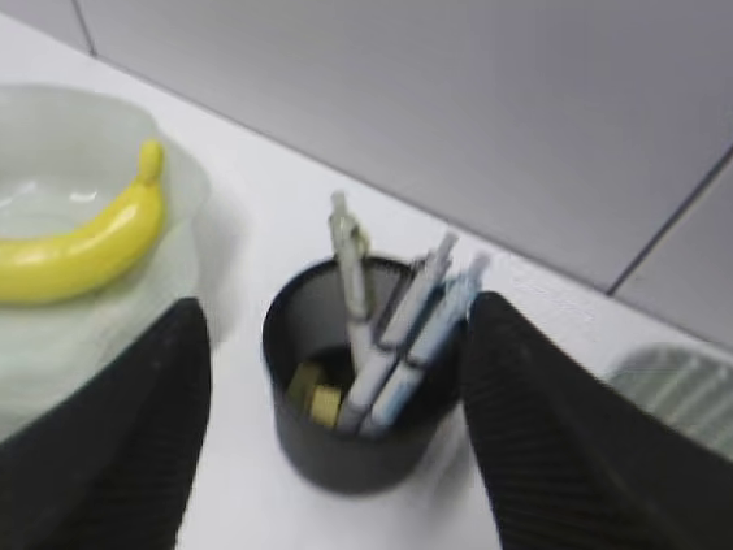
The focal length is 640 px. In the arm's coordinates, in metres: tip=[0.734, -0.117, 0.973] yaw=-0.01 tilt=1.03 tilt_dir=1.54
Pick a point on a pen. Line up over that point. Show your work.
Pen: at (410, 373)
Where the gripper would land: (321, 520)
Gap right in the picture: about 0.034 m
Gap up in the picture: about 0.040 m
Picture right, in the arm's axes = (cos(yaw), sin(yaw)) = (cos(-0.01), sin(-0.01)) = (1.000, -0.010)
Picture up, in the arm's axes = (-sin(yaw), cos(yaw)) = (0.010, 1.000)
Move = gap right * picture right + gap up * picture up = 0.034 * (1.000, -0.010) + 0.040 * (0.010, 1.000) = (0.034, 0.040) m
Target = tip + move = (0.734, -0.117) + (0.034, 0.040) = (0.768, -0.077) m
Distance to move = sqrt(0.034^2 + 0.040^2) = 0.052 m
Lined up already (within 0.02 m)? 0.052 >= 0.02, so no
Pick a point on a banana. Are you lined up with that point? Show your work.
Banana: at (48, 269)
Where the gripper would land: (321, 520)
Gap right in the picture: about -0.131 m
Gap up in the picture: about 0.106 m
Picture right, in the arm's axes = (cos(yaw), sin(yaw)) = (cos(-0.01), sin(-0.01)) = (1.000, -0.010)
Picture up, in the arm's axes = (-sin(yaw), cos(yaw)) = (0.010, 1.000)
Move = gap right * picture right + gap up * picture up = -0.131 * (1.000, -0.010) + 0.106 * (0.010, 1.000) = (-0.130, 0.107) m
Target = tip + move = (0.734, -0.117) + (-0.130, 0.107) = (0.604, -0.010) m
Distance to move = sqrt((-0.130)^2 + 0.107^2) = 0.168 m
Lined up (within 0.02 m)? 0.168 >= 0.02, so no
